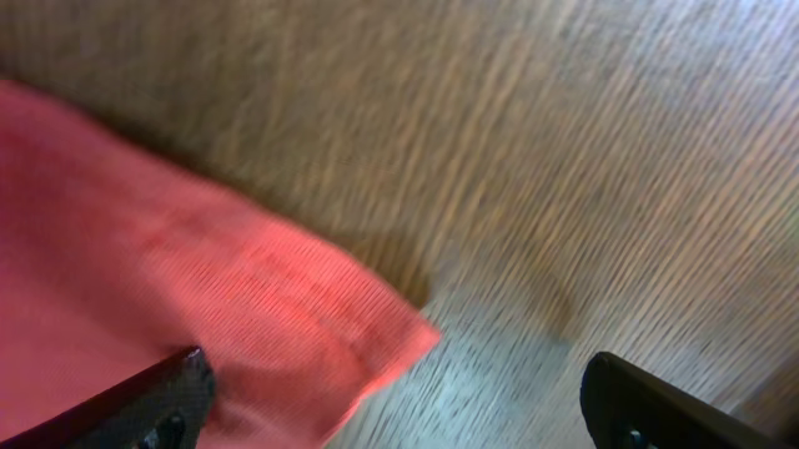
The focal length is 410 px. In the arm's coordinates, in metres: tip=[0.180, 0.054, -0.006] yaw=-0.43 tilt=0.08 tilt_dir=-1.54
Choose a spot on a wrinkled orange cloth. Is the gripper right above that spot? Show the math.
Wrinkled orange cloth: pixel (151, 266)
Where the gripper would land: (395, 368)
Gap right in the picture ≈ -0.049 m
Gap up in the picture ≈ 0.029 m
Picture right, in the arm's axes = (cos(yaw), sin(yaw)) = (cos(-0.43), sin(-0.43)) = (0.909, -0.417)
Picture up, in the arm's axes = (-sin(yaw), cos(yaw)) = (0.417, 0.909)
Move = gap right × picture right + gap up × picture up = -0.049 × (0.909, -0.417) + 0.029 × (0.417, 0.909) = (-0.032, 0.047) m
Target = tip + move = (0.180, 0.054) + (-0.032, 0.047) = (0.148, 0.101) m
Distance to move = √((-0.032)² + 0.047²) = 0.057 m
Lined up (within 0.02 m)? 0.057 ≥ 0.02, so no
